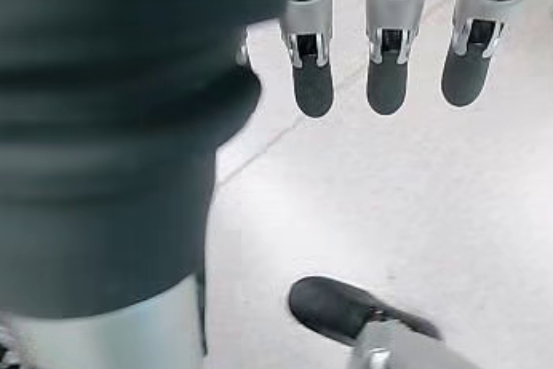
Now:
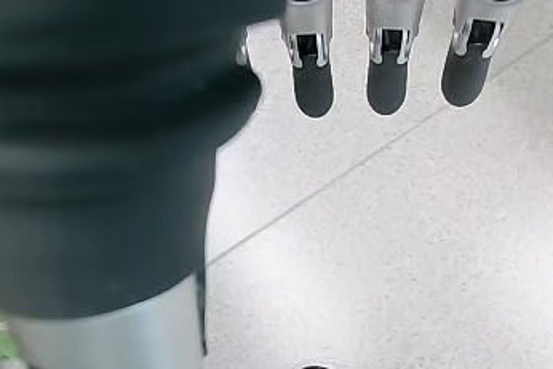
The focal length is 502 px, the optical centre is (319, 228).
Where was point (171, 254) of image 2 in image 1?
on the gripper
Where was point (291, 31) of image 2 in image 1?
on the gripper
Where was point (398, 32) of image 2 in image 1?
on the gripper
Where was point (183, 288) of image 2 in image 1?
on the gripper
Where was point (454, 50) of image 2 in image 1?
on the gripper
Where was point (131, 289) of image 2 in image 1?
on the gripper
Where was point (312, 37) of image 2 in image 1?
on the gripper
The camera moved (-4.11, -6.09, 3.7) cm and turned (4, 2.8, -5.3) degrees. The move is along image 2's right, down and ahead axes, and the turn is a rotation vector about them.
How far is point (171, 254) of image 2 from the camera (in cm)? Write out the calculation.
Match in image 1: it moves with the camera, so can't triangulate
Estimated depth ≈ 6.5 cm
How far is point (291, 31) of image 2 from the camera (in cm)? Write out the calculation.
Match in image 1: it moves with the camera, so can't triangulate
Estimated depth ≈ 15.8 cm
